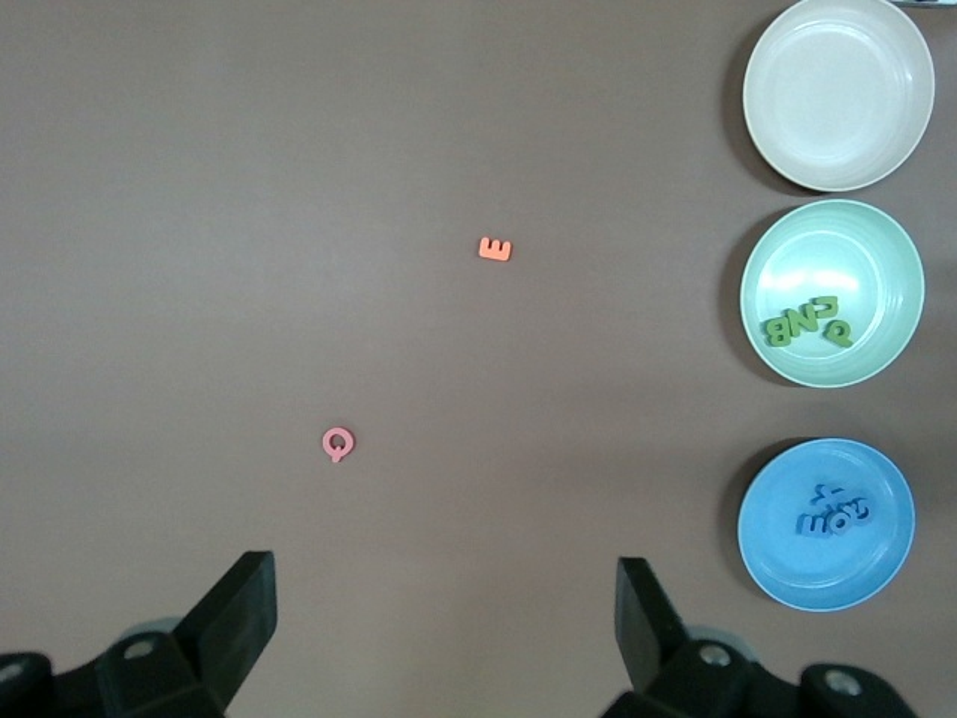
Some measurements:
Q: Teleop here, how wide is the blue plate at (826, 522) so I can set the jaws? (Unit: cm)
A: Looks like 19.6 centimeters.
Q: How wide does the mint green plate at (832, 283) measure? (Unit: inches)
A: Best guess: 7.6 inches.
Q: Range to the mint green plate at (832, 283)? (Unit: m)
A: I'd estimate 0.626 meters.
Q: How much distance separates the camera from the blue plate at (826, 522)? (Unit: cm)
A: Roughly 64.9 centimeters from the viewpoint.
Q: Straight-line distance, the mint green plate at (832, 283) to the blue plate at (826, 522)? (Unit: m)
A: About 0.268 meters.
